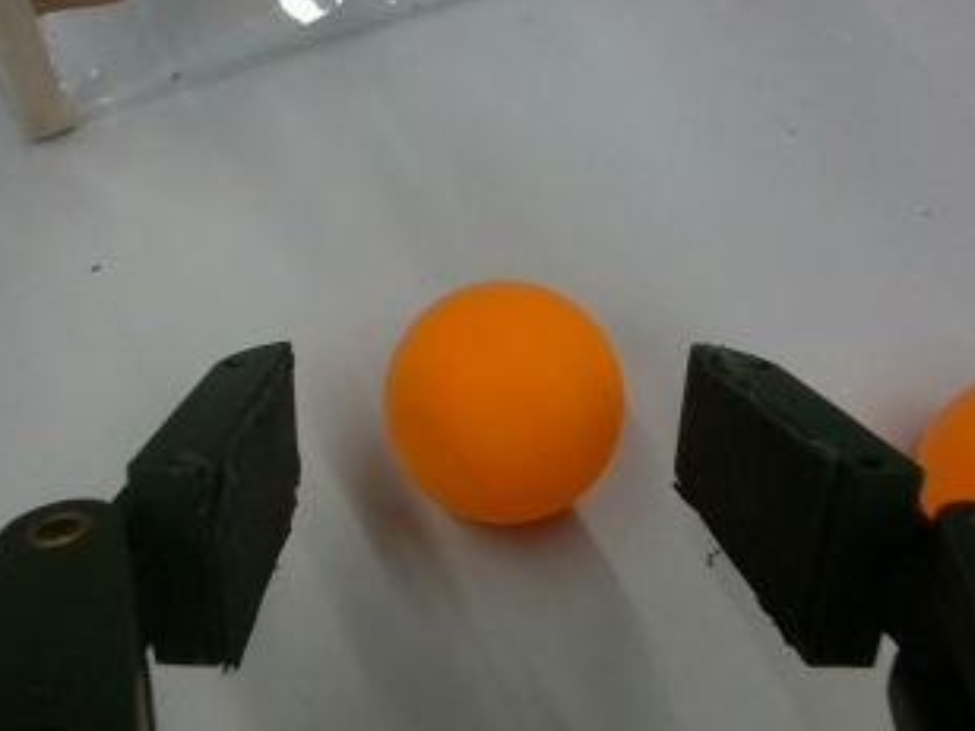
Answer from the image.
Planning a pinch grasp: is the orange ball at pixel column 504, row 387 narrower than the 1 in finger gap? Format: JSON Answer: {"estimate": false}
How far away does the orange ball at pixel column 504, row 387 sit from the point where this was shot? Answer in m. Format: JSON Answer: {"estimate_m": 0.099}
